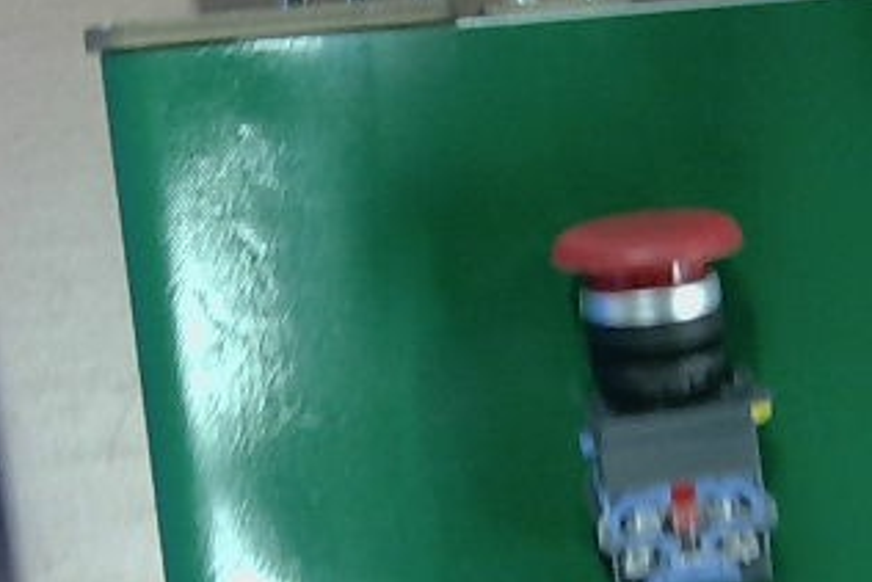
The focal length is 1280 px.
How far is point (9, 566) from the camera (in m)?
0.37
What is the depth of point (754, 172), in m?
0.28
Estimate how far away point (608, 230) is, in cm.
27.7
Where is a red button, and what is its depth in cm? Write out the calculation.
Position in the image: (649, 249)
Opposite edges: (552, 257), (739, 241)
Size in pixels = sqrt((739 - 552)**2 + (257 - 241)**2) = 188 px
Actual size ~ 4.0 cm
Distance = focal length * actual size / size in pixels = 1280 * 4.0 / 188 = 27.2 cm
